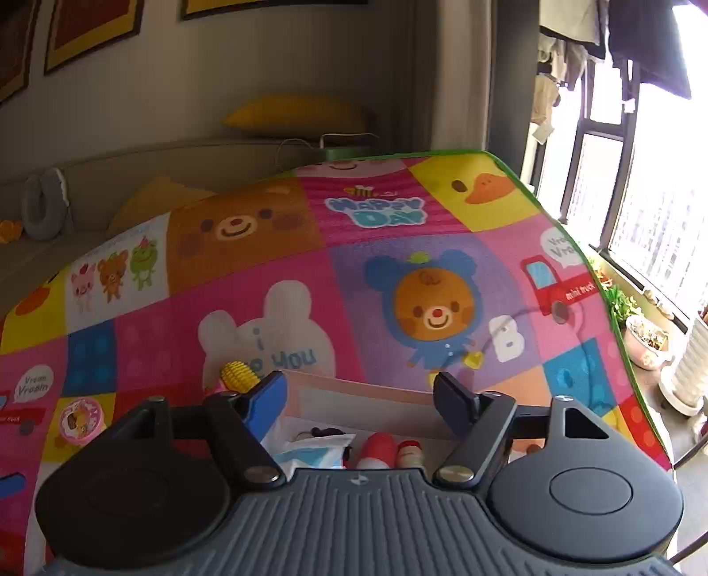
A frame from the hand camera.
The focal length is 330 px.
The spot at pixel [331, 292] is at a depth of 34 cm.
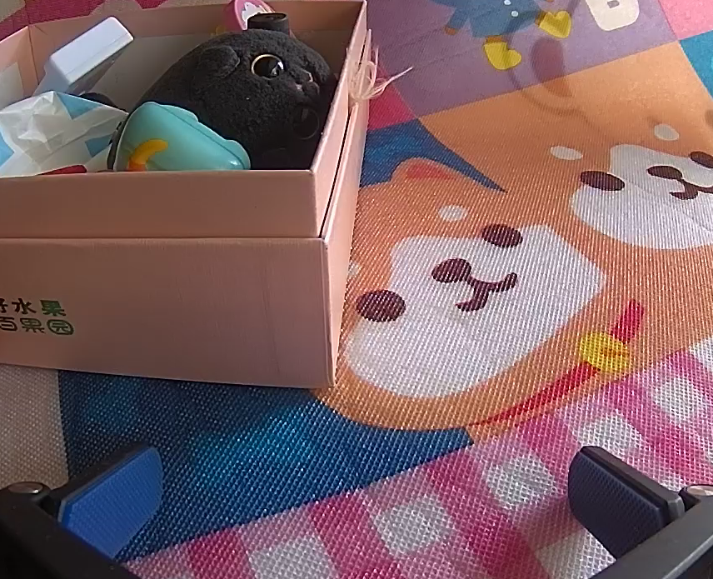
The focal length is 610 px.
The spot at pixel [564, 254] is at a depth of 23 cm.
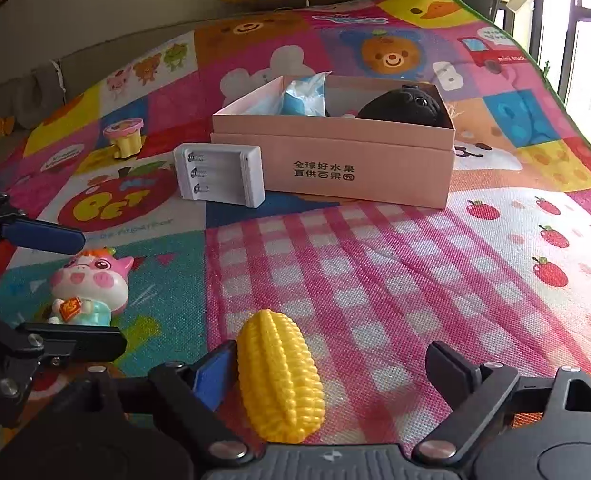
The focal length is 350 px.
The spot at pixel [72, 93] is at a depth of 120 cm.
